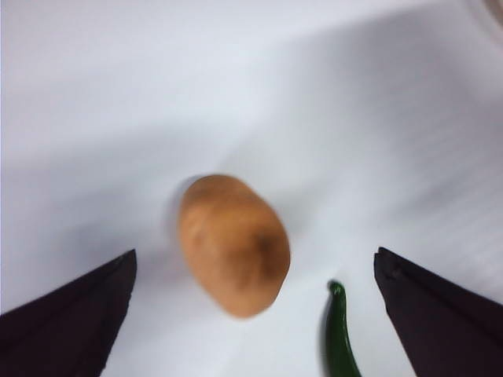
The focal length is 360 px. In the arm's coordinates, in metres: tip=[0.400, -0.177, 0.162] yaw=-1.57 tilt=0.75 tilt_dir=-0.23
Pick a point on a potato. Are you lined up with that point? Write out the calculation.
Potato: at (234, 244)
Going straight down, the gripper lands at: (231, 283)
Offset right in the image ≈ 0.000 m
Offset up in the image ≈ 0.021 m
Image right, in the arm's axes = (cos(yaw), sin(yaw)) = (cos(-1.57), sin(-1.57)) = (0.001, -1.000)
Image up, in the arm's axes = (-sin(yaw), cos(yaw)) = (1.000, 0.001)
Move = offset right · image right + offset up · image up = 0.000 · (0.001, -1.000) + 0.021 · (1.000, 0.001) = (0.021, 0.000) m
Target = tip + move = (0.400, -0.177) + (0.021, 0.000) = (0.421, -0.177) m
Distance to move = √(0.021² + 0.000²) = 0.021 m
Lined up (within 0.02 m)? 0.021 ≥ 0.02, so no
